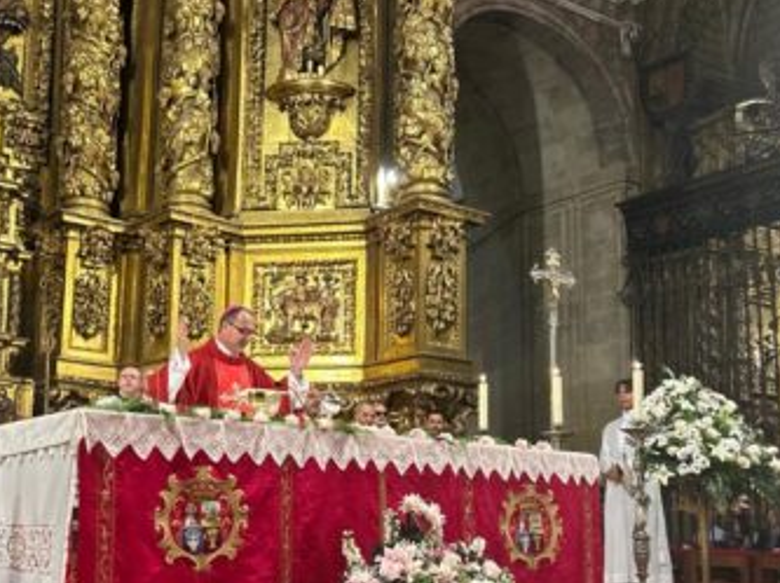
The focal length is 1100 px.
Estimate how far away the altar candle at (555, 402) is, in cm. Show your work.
Edges: (557, 366), (556, 429)
Real span ≈ 38.1 cm
Apparent span = √((557 − 556)² + (429 − 366)²) = 63 px
Distance from the camera = focal length × real span / apparent span = 1100 × 38.1 / 63 = 665.2 cm
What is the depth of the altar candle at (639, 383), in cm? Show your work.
Edges: (637, 358), (637, 408)
Real span ≈ 32.4 cm
Apparent span = 408 − 358 = 50 px
Distance from the camera = focal length × real span / apparent span = 1100 × 32.4 / 50 = 712.8 cm
